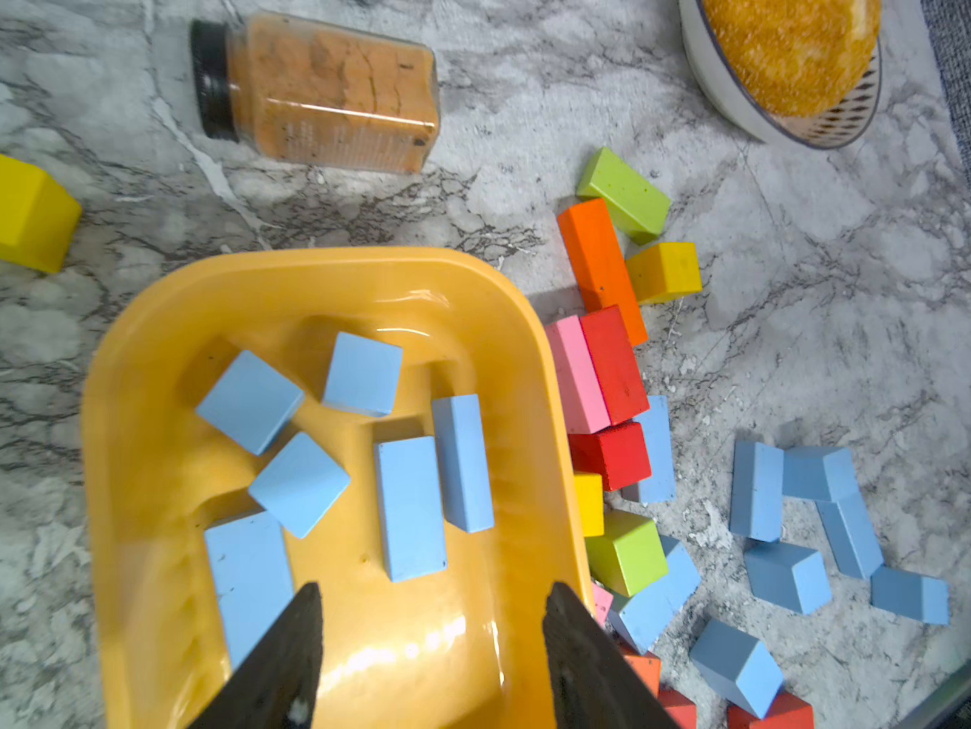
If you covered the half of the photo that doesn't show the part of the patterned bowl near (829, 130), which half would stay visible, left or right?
right
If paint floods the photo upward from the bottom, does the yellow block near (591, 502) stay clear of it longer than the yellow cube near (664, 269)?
no
